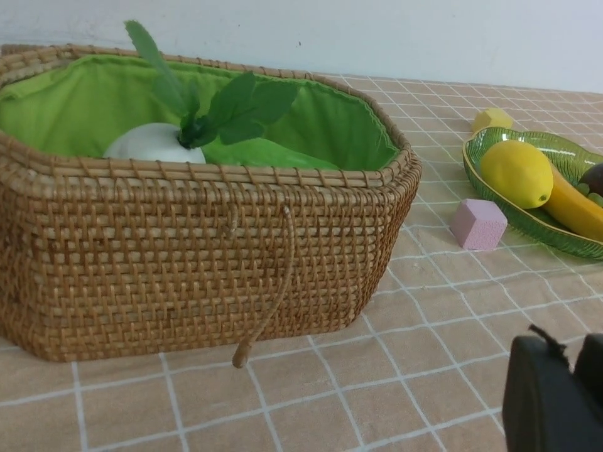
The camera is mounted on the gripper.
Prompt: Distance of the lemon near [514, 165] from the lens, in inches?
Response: 22.8 in

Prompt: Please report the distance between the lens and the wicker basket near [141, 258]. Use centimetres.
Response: 30.2 cm

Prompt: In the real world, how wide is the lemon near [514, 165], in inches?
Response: 3.1 in

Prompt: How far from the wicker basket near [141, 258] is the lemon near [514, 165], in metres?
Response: 0.403 m

